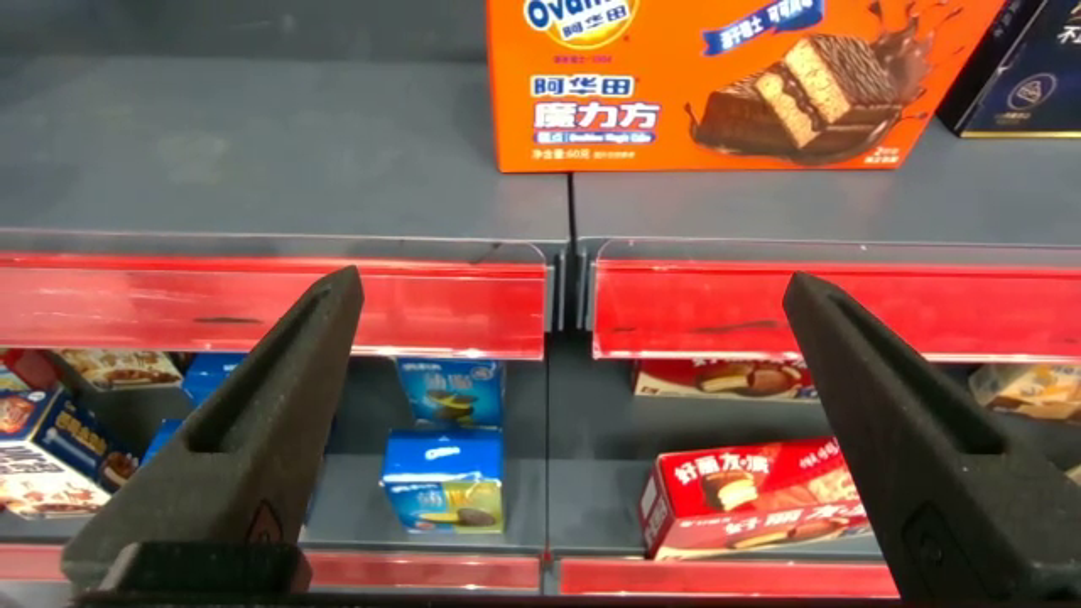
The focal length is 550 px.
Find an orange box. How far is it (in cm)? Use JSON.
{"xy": [654, 85], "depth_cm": 20.7}
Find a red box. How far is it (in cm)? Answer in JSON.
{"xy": [752, 497], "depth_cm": 45.5}
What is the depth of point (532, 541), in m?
0.53
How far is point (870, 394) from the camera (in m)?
0.09
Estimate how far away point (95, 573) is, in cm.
6.1
